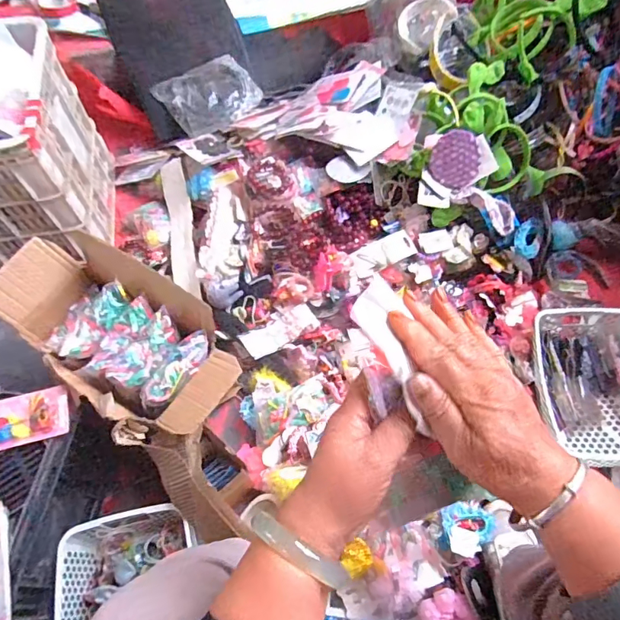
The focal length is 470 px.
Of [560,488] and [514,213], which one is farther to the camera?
[514,213]

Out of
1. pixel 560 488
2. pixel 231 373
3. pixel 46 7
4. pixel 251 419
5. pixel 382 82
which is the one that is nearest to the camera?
pixel 560 488

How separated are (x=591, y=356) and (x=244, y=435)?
2.208ft

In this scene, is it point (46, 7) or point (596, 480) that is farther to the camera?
point (46, 7)

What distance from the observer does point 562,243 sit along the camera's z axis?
1055 millimetres

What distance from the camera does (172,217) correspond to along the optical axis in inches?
42.92

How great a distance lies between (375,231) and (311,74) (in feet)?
1.74

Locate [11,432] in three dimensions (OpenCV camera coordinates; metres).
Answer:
(-0.421, 0.179, 0.689)

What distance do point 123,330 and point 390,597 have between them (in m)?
0.57

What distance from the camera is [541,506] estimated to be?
0.26m

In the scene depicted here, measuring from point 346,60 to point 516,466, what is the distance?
48.92 inches

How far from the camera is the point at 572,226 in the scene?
104.5 cm

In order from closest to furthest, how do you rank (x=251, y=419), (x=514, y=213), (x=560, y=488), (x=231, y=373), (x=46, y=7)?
(x=560, y=488)
(x=231, y=373)
(x=251, y=419)
(x=514, y=213)
(x=46, y=7)

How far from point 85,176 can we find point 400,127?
25.83 inches

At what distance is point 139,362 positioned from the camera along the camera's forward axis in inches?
28.05

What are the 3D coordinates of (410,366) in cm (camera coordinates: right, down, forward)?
(6.5, 3.8, 29.3)

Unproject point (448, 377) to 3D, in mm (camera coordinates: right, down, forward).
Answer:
(87, 43, 282)

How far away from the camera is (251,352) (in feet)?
2.99

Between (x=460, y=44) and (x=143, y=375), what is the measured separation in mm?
949

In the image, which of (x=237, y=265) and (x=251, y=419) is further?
(x=237, y=265)

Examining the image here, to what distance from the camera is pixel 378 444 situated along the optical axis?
11.11 inches

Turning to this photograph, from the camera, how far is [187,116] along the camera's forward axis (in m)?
1.19

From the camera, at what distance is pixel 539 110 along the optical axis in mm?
989
